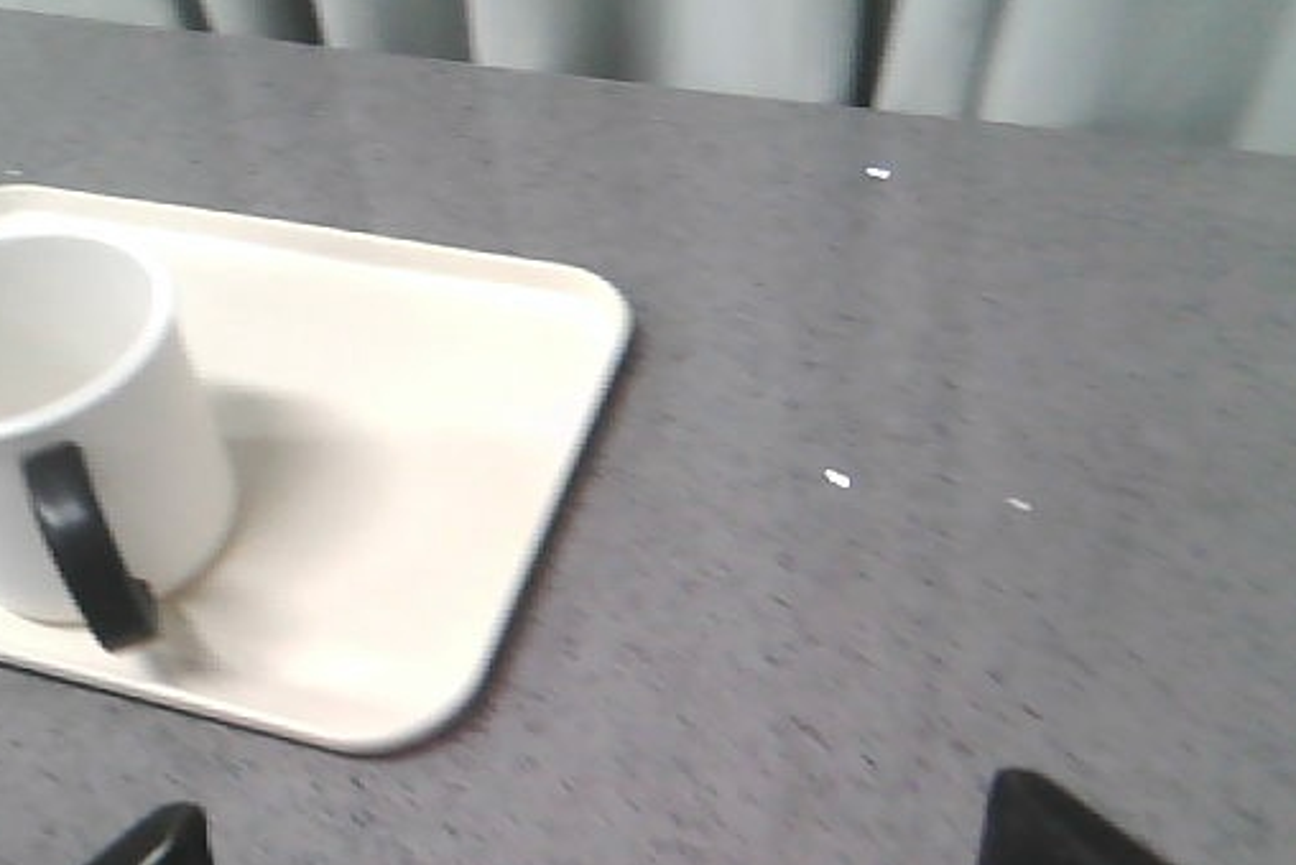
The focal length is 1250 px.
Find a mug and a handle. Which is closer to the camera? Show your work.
Mug: at (14, 363), depth ≈ 40.6 cm
Handle: at (116, 600), depth ≈ 34.1 cm
Comparison: 34.1 < 40.6
Closer to the camera: handle
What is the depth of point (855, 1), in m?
0.552
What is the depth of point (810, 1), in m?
0.549
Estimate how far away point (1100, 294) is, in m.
0.472
